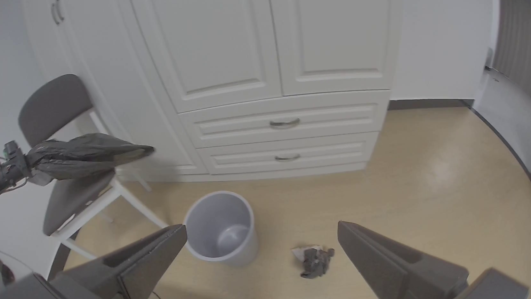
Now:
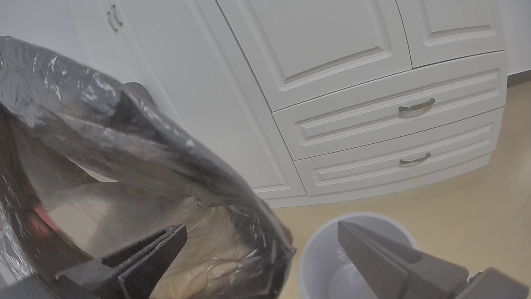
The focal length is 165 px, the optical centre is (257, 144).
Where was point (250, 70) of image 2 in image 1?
[162, 82]
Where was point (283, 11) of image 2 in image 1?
[187, 42]
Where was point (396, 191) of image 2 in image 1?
[278, 177]
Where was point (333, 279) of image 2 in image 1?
[220, 236]
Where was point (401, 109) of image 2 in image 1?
[271, 123]
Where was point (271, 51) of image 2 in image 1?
[177, 71]
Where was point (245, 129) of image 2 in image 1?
[159, 122]
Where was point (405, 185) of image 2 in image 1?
[284, 173]
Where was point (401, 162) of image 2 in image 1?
[276, 158]
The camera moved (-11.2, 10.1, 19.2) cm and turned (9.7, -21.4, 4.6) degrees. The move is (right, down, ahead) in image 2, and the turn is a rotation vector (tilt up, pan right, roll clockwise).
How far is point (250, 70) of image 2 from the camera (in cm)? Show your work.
In image 1: (162, 82)
Lens distortion: too large to triangulate
Estimated depth ≈ 42.7 cm
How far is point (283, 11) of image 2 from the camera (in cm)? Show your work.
In image 1: (187, 42)
Lens distortion: too large to triangulate
Estimated depth ≈ 32.0 cm
